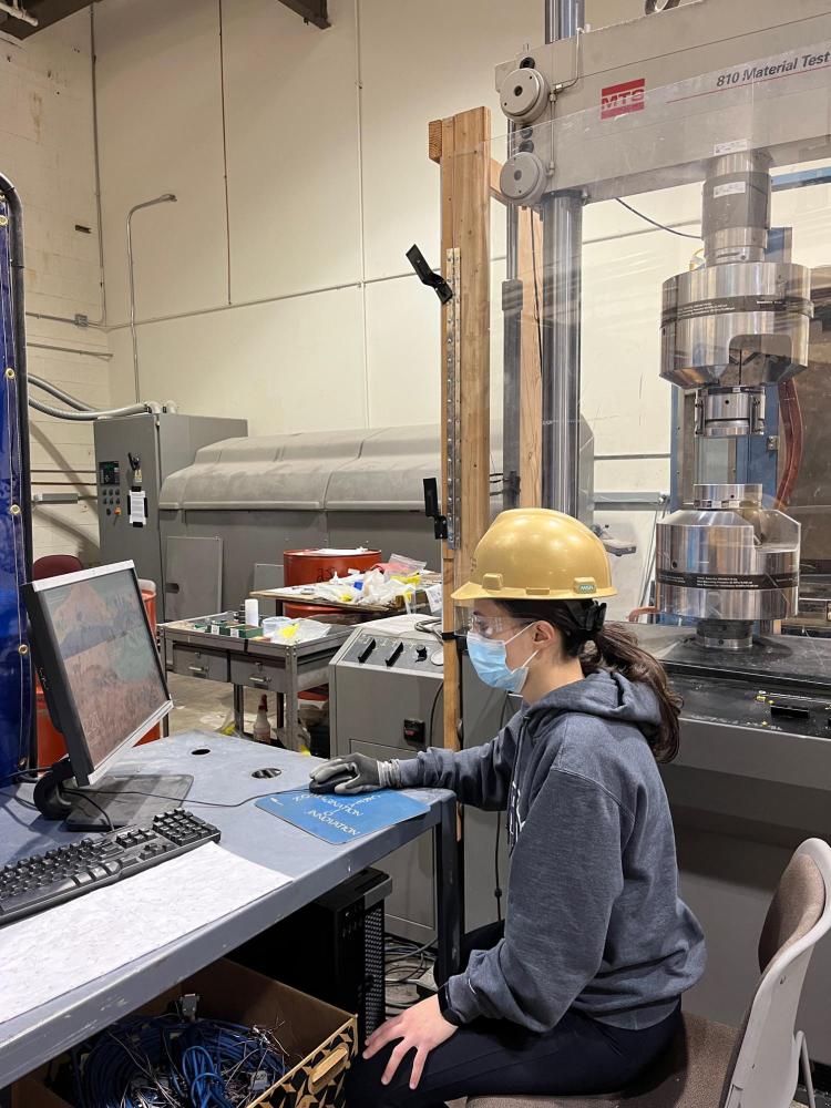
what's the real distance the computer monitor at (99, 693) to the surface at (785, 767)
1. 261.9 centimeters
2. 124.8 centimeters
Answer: 2
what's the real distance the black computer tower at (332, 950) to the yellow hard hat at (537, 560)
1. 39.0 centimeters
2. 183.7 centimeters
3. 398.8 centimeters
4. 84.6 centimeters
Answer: 4
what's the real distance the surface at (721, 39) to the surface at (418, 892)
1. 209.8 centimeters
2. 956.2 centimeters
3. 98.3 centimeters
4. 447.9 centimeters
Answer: 1
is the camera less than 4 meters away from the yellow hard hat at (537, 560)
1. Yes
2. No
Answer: 1
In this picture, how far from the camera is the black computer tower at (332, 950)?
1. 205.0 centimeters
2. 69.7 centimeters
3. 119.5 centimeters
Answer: 1
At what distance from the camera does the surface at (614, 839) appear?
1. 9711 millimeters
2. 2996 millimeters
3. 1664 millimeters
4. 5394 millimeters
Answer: 3
